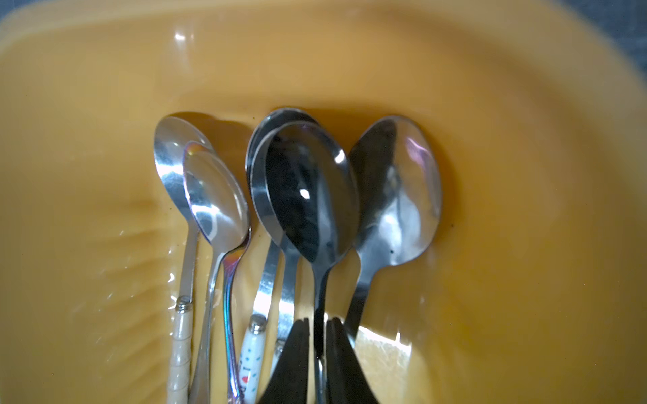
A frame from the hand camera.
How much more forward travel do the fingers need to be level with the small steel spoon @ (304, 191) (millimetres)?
~6 millimetres.
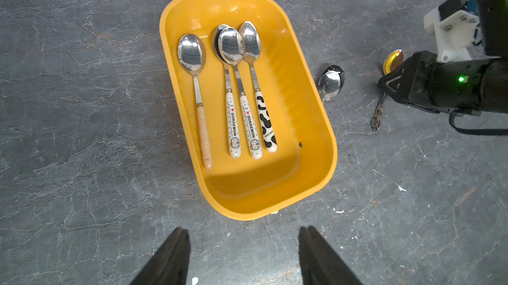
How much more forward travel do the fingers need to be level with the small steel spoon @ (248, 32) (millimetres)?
~261 millimetres.
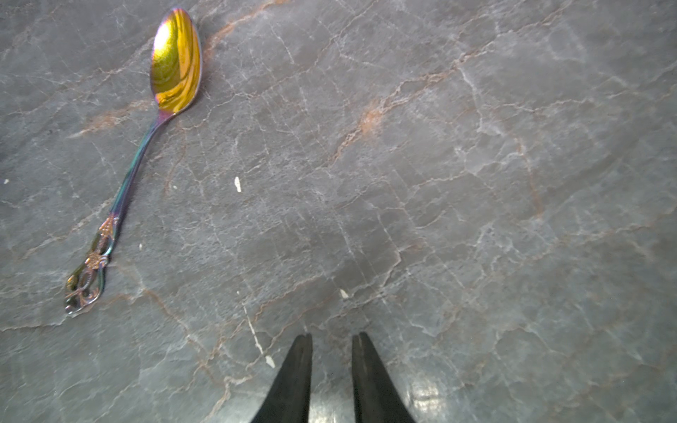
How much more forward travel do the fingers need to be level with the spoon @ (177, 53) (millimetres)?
~95 millimetres.
